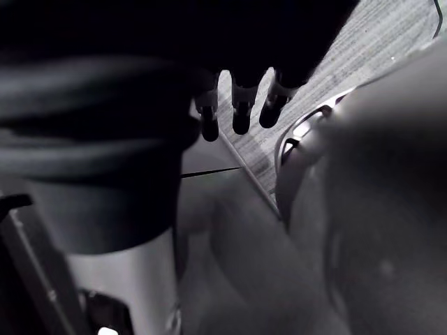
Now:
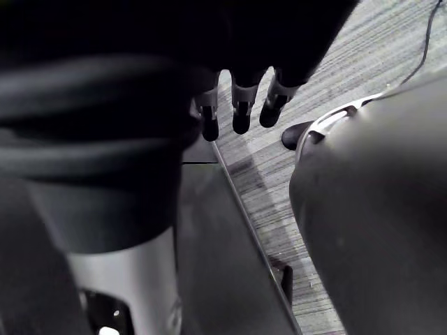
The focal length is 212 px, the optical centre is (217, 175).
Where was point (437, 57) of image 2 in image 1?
[435, 21]
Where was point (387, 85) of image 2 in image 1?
[392, 58]
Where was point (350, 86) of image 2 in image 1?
[354, 68]
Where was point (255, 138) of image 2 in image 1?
[267, 138]
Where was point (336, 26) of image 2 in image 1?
on the gripper
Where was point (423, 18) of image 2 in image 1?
out of view
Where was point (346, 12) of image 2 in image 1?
on the gripper
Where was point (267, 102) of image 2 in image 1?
on the gripper
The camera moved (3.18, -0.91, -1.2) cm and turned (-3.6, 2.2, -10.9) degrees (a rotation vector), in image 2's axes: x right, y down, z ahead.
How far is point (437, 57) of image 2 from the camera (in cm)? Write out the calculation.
Match in image 1: (435, 21)
Lens distortion: too large to triangulate
Depth by eye ≈ 46.1 cm
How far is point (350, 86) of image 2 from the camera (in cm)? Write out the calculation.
Match in image 1: (354, 68)
Lens distortion: small
With the camera's turn undone = (354, 68) rotated by (3.6, -2.2, 10.9) degrees = (366, 81)
Parallax in x = 366 − 350 = 16 px
Pixels from centre = 366 − 217 = 149 px
Depth = (focal length × move right − pixels from centre × move ahead) / parallax = (212 × 3.18 − 149 × (-1.2)) / 16 = (674.16 − (-178.8)) / 16 = 852.96 / 16 = 53.3 cm
